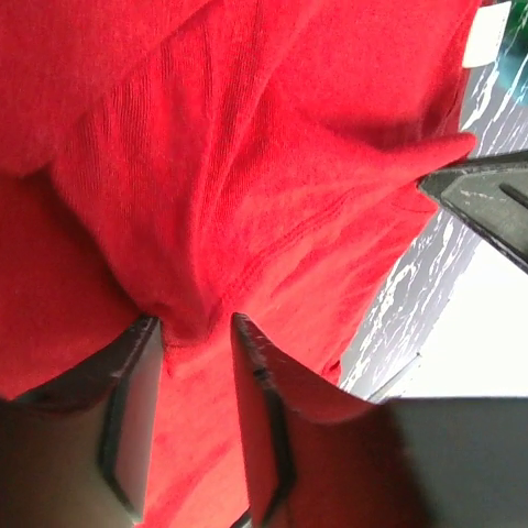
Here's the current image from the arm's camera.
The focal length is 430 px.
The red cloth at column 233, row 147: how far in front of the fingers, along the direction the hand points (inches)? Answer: 1.1
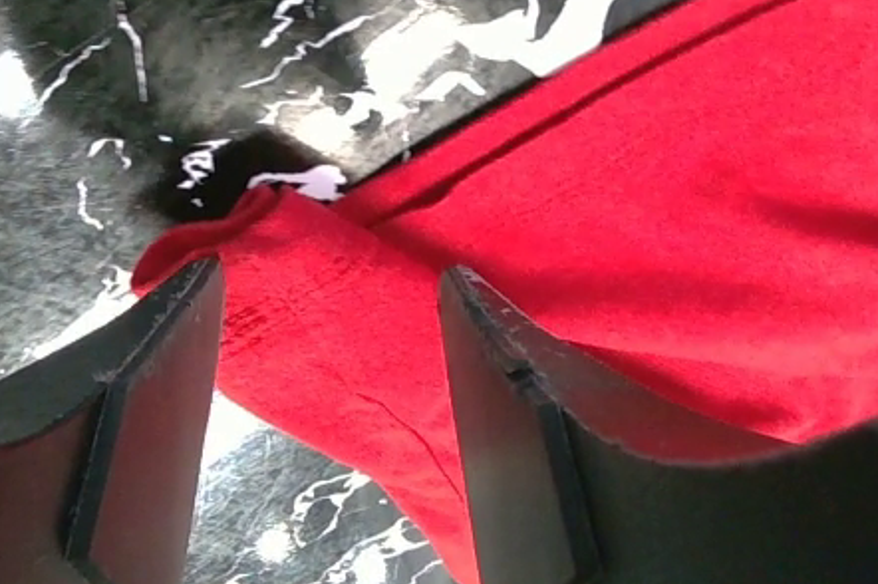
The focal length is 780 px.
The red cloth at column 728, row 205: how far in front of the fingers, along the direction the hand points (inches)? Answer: 1.5
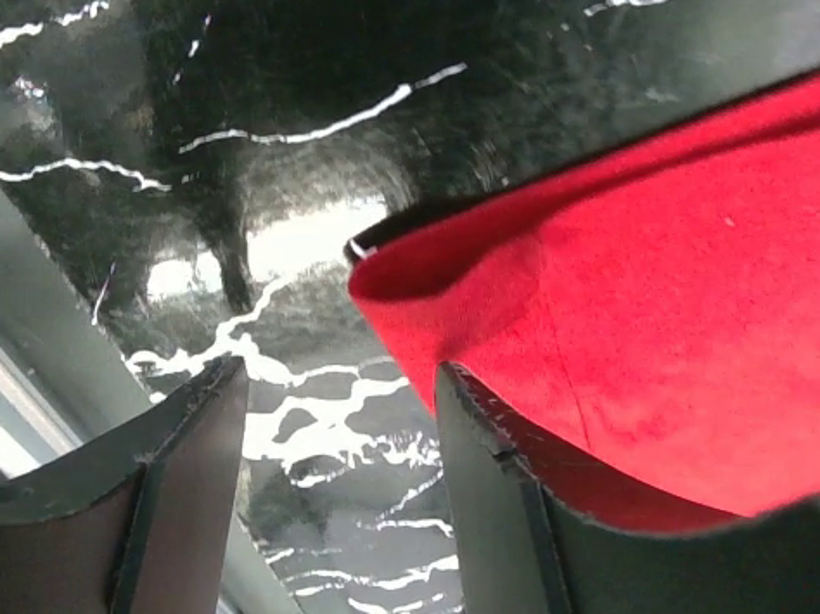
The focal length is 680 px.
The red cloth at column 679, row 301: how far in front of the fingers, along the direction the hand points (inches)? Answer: 0.9
